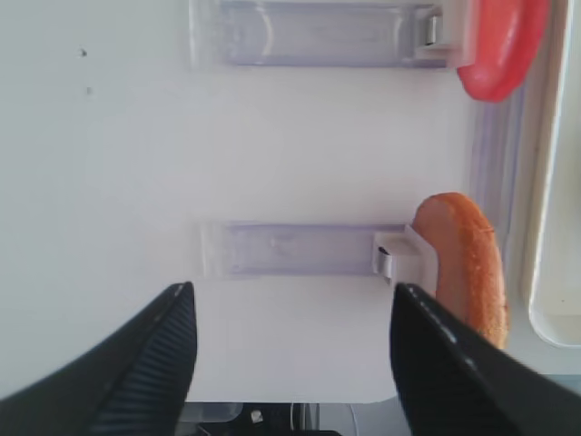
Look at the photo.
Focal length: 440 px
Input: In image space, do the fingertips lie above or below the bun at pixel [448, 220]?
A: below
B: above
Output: A
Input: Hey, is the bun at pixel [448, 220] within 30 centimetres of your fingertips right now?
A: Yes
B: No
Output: A
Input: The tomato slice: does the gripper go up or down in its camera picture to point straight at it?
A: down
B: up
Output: B
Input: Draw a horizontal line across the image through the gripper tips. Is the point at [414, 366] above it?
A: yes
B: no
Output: B
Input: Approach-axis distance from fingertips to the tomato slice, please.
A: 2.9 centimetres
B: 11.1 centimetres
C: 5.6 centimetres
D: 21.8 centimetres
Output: B
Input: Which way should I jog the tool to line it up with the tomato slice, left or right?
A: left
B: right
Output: B
